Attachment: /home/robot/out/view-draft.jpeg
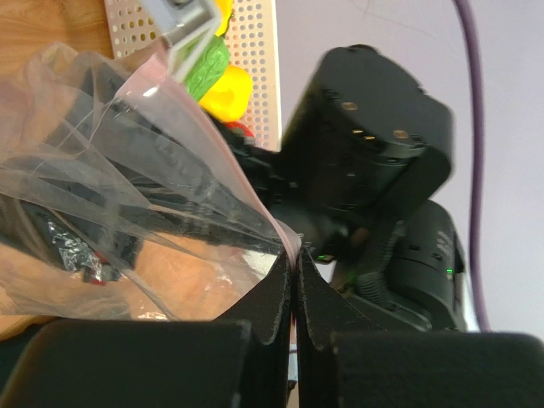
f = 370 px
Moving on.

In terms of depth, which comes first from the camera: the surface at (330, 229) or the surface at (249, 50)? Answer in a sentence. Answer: Of the surface at (330, 229) and the surface at (249, 50), nearest the camera position is the surface at (330, 229).
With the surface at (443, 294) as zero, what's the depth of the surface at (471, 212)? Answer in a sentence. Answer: Relative to the camera, the surface at (471, 212) is deeper than the surface at (443, 294) by 43.3 centimeters.
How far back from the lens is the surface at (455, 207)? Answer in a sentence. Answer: The surface at (455, 207) sits 62.0 centimeters from the camera.
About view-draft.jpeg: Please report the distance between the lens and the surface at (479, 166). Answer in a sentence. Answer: The camera depth at the surface at (479, 166) is 57.9 centimeters.
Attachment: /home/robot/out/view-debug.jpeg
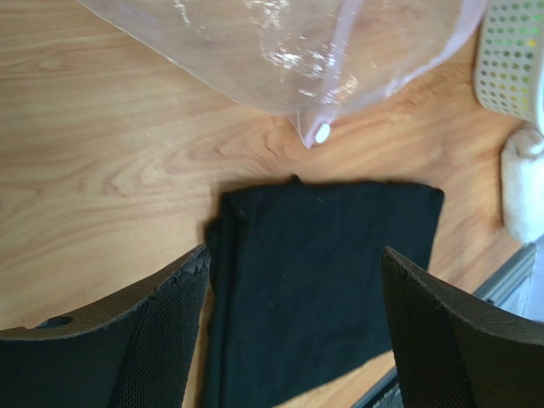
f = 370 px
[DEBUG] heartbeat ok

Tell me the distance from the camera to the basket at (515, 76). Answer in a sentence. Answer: The basket at (515, 76) is at a depth of 37.0 centimeters.
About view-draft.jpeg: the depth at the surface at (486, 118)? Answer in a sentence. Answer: The surface at (486, 118) is at a depth of 54.9 centimeters.
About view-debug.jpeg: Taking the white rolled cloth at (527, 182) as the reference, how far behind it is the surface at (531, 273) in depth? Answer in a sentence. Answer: The depth offset of the surface at (531, 273) relative to the white rolled cloth at (527, 182) is 27.0 centimeters.
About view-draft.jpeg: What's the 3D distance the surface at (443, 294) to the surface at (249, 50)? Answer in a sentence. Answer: The direct distance between the surface at (443, 294) and the surface at (249, 50) works out to 43.9 centimeters.
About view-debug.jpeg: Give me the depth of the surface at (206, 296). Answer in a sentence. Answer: The camera depth at the surface at (206, 296) is 27.7 centimeters.
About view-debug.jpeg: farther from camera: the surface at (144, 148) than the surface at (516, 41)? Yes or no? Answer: No
